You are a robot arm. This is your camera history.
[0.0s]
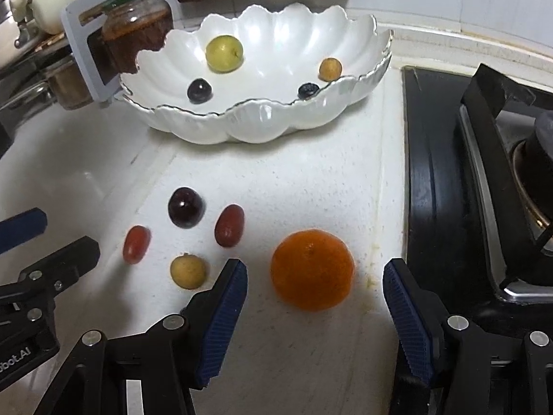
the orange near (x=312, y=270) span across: 4.4 centimetres
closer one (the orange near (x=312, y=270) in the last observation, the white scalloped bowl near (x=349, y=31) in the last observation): The orange
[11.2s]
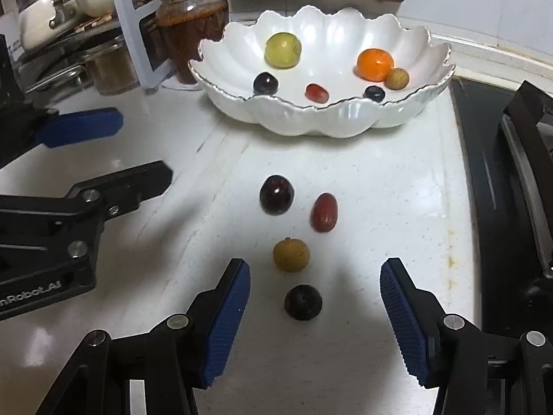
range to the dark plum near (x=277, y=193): 21.0 centimetres
